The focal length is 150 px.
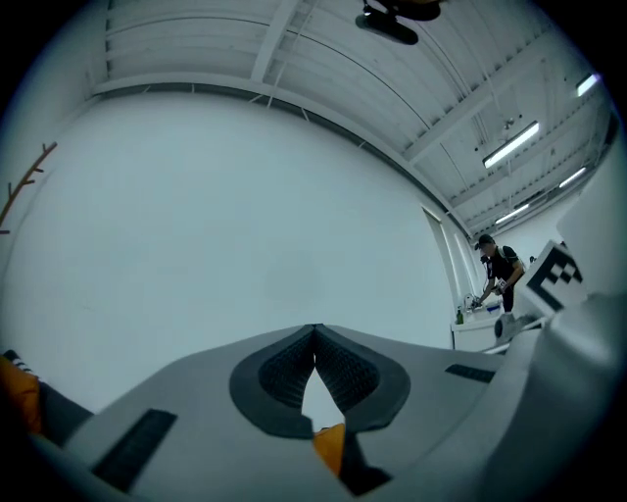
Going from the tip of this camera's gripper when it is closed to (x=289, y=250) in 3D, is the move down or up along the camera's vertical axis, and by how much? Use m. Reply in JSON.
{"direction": "up", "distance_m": 0.068}

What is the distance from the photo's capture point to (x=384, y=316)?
67.4 centimetres

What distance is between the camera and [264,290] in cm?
47.3

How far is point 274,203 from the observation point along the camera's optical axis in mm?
628

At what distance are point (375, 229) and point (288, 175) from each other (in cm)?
62.3

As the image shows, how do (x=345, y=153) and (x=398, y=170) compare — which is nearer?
(x=345, y=153)

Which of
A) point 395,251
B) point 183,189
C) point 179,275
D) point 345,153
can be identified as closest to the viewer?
point 179,275

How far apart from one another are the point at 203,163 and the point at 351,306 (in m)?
0.94

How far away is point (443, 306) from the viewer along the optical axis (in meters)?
1.05

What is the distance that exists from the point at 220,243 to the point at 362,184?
1071 mm

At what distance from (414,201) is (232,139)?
6.536ft

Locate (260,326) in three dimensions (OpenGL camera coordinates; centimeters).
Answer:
(-16.5, -22.5, -42.3)

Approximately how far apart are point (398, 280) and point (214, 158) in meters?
1.22

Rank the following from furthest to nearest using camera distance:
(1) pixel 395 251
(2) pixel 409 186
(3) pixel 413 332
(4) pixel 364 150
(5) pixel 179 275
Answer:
(2) pixel 409 186, (4) pixel 364 150, (1) pixel 395 251, (3) pixel 413 332, (5) pixel 179 275

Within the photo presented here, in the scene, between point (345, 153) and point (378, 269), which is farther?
point (345, 153)

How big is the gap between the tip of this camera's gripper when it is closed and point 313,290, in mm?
454

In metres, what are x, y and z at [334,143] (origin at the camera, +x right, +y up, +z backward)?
(0.203, 1.031, -1.183)

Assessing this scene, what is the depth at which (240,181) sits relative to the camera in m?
0.59

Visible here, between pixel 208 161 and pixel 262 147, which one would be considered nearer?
pixel 208 161

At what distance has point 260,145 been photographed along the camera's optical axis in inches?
29.13

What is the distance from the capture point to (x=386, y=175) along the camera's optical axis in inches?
56.97

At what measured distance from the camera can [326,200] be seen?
792mm

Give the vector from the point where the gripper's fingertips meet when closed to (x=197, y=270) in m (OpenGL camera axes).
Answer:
(-0.372, 0.003, -0.287)

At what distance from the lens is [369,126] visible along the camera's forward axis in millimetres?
1337

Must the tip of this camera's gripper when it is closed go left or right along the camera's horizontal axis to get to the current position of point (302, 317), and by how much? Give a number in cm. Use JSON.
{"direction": "left", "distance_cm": 4.5}

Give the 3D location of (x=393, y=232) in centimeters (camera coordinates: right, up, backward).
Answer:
(59.4, 15.8, -100.7)

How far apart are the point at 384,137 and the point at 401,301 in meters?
1.89
